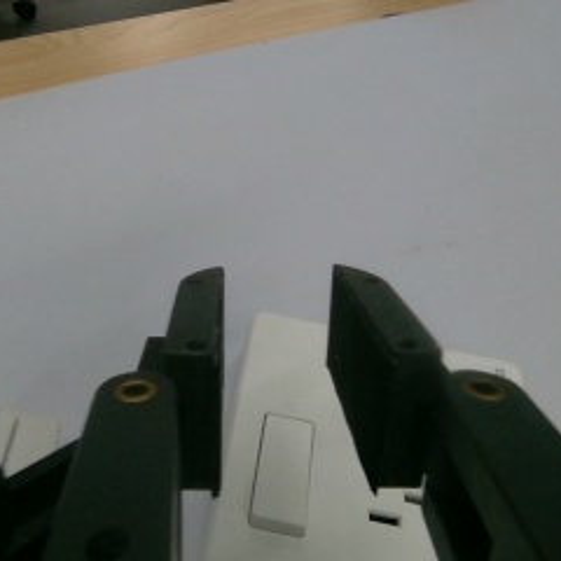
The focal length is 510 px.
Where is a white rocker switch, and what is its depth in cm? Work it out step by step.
Pixel: (281, 489)
Edges: (275, 531), (292, 420)
Size in the image = sqrt((292 - 275)^2 + (531 - 420)^2) = 112 px
Real size: about 2.8 cm
Distance from the camera = focal length * real size / size in the image = 510 * 2.8 / 112 = 12.8 cm
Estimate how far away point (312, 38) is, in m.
0.322
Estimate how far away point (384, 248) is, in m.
0.217
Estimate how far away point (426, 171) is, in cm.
25.0
